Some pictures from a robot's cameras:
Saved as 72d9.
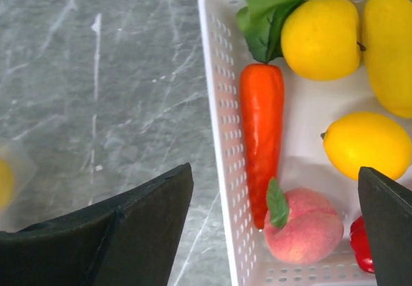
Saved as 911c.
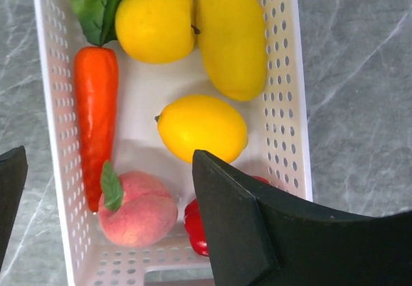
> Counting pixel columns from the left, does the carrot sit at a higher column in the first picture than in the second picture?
Yes.
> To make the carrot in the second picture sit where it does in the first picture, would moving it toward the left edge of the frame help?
No.
